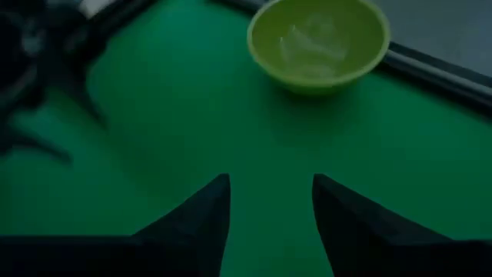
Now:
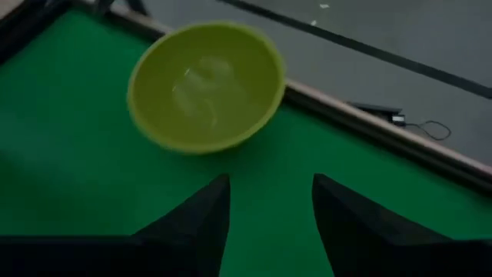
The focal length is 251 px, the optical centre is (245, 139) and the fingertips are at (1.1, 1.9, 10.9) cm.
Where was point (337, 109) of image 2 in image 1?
[438, 76]
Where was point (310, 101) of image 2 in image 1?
[411, 68]
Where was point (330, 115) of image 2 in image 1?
[431, 80]
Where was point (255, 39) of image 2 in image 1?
[367, 7]
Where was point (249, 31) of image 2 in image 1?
[363, 0]
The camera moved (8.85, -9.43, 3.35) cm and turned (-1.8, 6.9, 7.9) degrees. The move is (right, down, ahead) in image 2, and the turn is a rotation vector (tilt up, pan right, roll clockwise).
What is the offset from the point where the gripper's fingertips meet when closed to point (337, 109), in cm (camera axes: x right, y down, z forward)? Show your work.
Same point in image 1: (438, 76)
Lens distortion: small
Corrected for the turn = (438, 76) rotated by (1.8, -6.9, -7.9) degrees = (385, 50)
Parallax in y = 50 − 109 = -59 px
Pixels from centre = 50 − 139 = -89 px
Depth = (focal length × move down − pixels from centre × move ahead) / parallax = (251 × (-9.43) − (-89) × 3.35) / (-59) = (-2366.93 − (-298.15)) / (-59) = -2068.78 / (-59) = 35.1 cm
Right of the camera = (x − centre x) × depth / focal length = (337 − 245) × 35.1 / 251 = 12.9 cm
Down from the camera = (y − centre y) × depth / focal length = (109 − 139) × 35.1 / 251 = -4.2 cm
Offset = (right, down, depth) − fingertips = (12.9, -4.2, 35.1) − (1.1, 1.9, 10.9) = (11.8, -6.1, 24.2) cm
Between the fingers? no
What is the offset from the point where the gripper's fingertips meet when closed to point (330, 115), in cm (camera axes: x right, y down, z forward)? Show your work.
Same point in image 1: (431, 80)
Lens distortion: small
Corrected for the turn = (431, 80) rotated by (1.8, -6.9, -7.9) degrees = (380, 55)
Parallax in y = 55 − 115 = -60 px
Pixels from centre = 55 − 139 = -84 px
Depth = (focal length × move down − pixels from centre × move ahead) / parallax = (251 × (-9.43) − (-84) × 3.35) / (-60) = (-2366.93 − (-281.4)) / (-60) = -2085.53 / (-60) = 34.8 cm
Right of the camera = (x − centre x) × depth / focal length = (330 − 245) × 34.8 / 251 = 11.8 cm
Down from the camera = (y − centre y) × depth / focal length = (115 − 139) × 34.8 / 251 = -3.3 cm
Offset = (right, down, depth) − fingertips = (11.8, -3.3, 34.8) − (1.1, 1.9, 10.9) = (10.7, -5.2, 23.9) cm
Between the fingers? no
